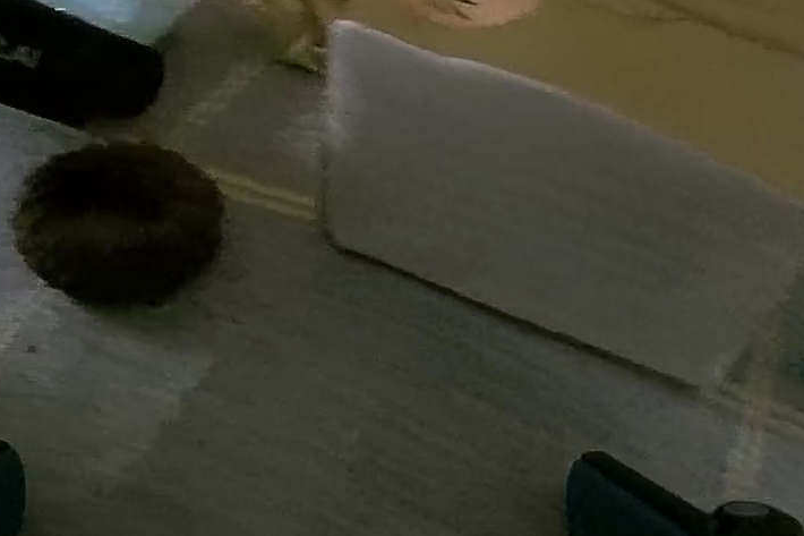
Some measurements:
The picture puts the dark furry pompom at a depth of 180 mm.
For the dark furry pompom, the width is 46 mm.
The cardboard box at <575, 129> and the dark furry pompom at <116, 221> sit about 98 mm from each other.
The cardboard box at <575, 129> lies at roughly 138 mm from the camera.
